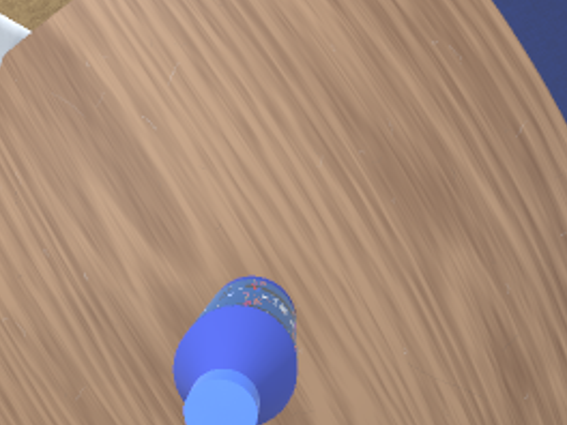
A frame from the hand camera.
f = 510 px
further back: pixel (46, 37) or the bottle seen at (233, 355):
pixel (46, 37)
distance camera to pixel (41, 69):
35.3 cm
d(the bottle seen at (233, 355), pixel (46, 37)):
28.9 cm
pixel (331, 215) distance from pixel (402, 303):
8.0 cm
distance camera to pixel (469, 359):
35.5 cm
pixel (469, 359)–pixel (462, 209) distance:
10.9 cm
